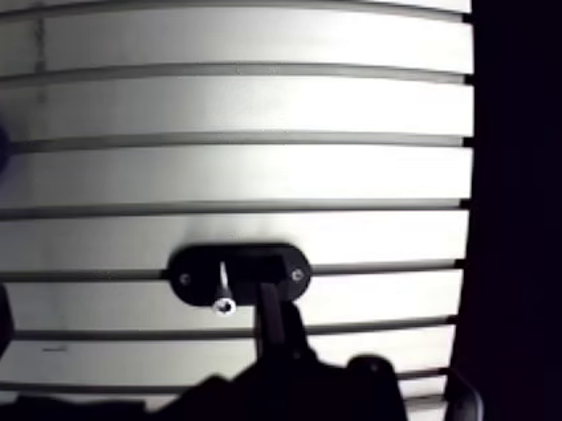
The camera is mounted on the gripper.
camera to the point at (522, 272) distance pls
Reply in plain English. Estimated at 1345 mm.
camera to the point at (92, 171) distance pls
Reply in plain English. Estimated at 346 mm.
camera to the point at (138, 374) distance pls
Reply in plain English. Estimated at 380 mm.
camera to the point at (338, 211) distance pls
Reply in plain English. Estimated at 380 mm.
camera to the point at (312, 212) distance pls
Reply in plain English. Estimated at 377 mm.
camera to the point at (403, 19) distance pls
Reply in plain English. Estimated at 360 mm.
Estimate the distance from the camera to the point at (297, 160). Reply in plain English. 368 mm, roughly.
